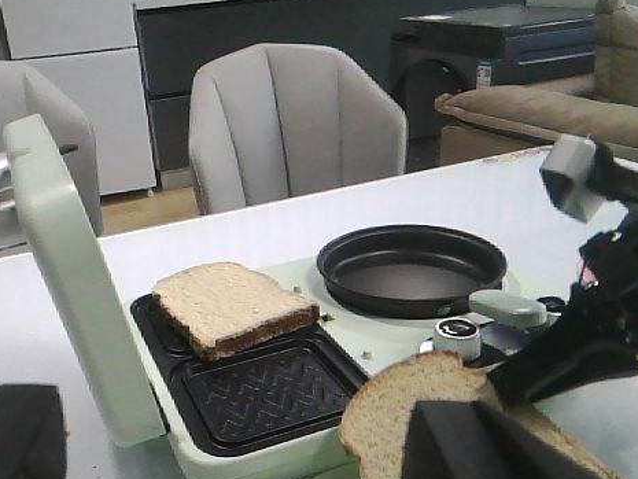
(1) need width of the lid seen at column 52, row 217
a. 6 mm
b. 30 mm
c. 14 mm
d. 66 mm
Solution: b
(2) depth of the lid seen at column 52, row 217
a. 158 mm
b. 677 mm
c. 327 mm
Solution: c
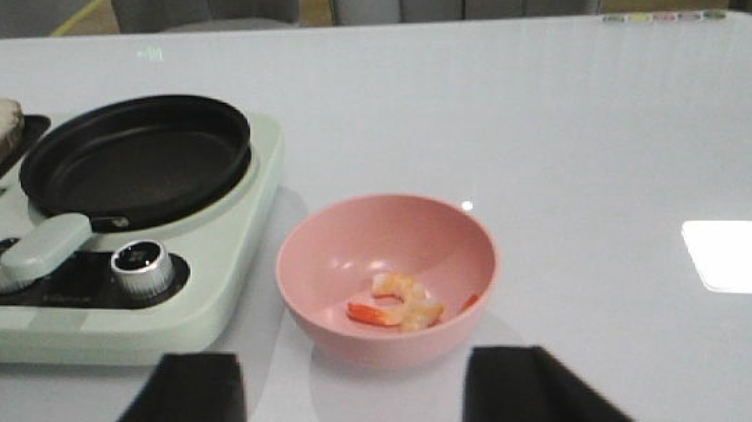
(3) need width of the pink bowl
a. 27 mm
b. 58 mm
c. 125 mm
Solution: c
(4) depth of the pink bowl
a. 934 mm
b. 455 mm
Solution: b
